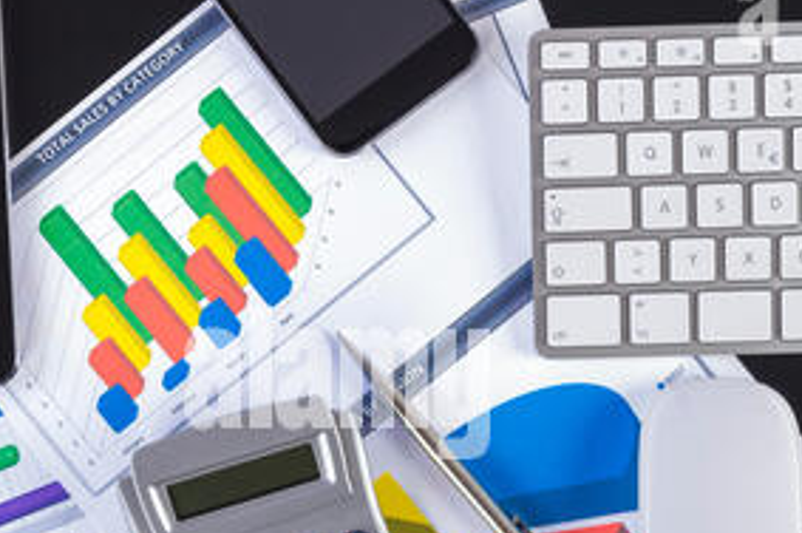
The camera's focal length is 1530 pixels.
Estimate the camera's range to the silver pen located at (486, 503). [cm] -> 52.8 centimeters
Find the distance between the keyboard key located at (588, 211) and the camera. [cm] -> 52.9 centimeters
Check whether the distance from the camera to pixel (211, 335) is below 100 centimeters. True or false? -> true
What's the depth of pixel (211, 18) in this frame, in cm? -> 55.3 centimeters
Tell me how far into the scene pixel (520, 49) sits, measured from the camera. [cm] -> 54.8 centimeters
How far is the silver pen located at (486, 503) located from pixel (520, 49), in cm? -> 16.3 centimeters
